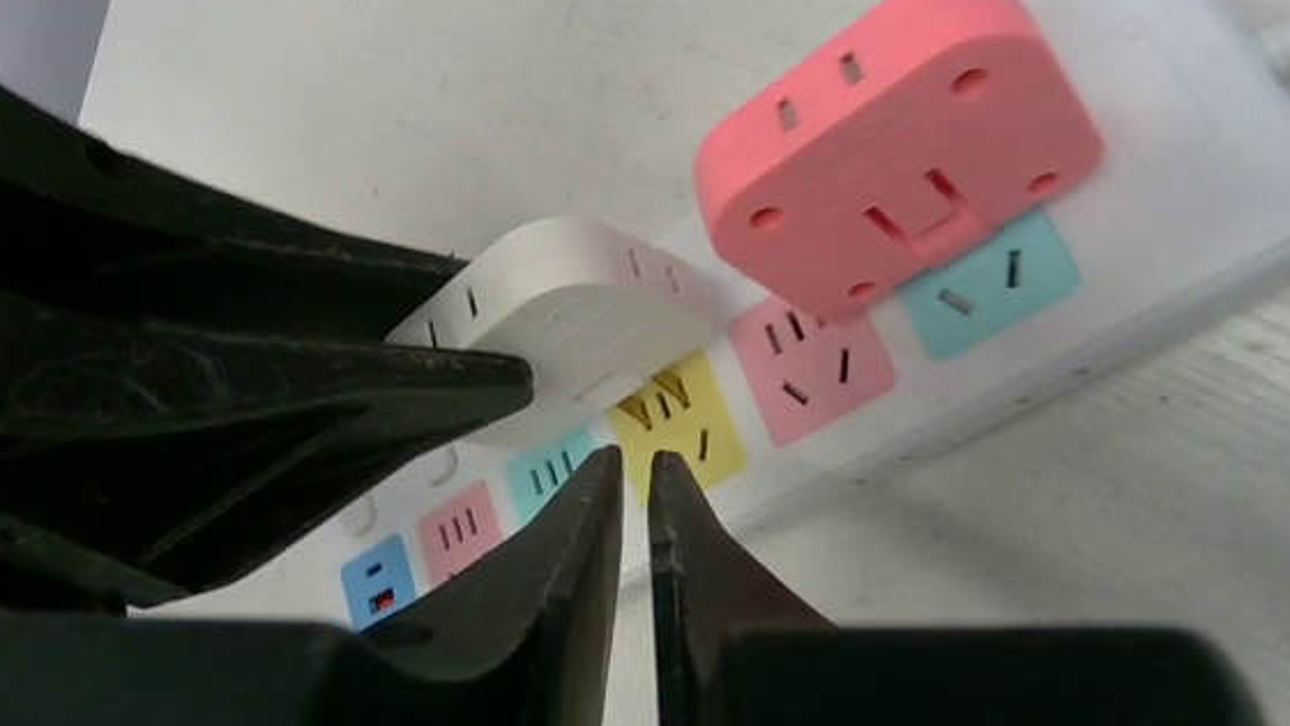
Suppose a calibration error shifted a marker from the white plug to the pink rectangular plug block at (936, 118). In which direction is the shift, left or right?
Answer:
right
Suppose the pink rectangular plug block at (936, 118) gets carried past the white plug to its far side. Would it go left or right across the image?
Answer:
left
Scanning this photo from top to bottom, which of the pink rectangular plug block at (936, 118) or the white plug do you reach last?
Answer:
the white plug
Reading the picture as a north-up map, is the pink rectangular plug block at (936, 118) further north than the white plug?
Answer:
yes
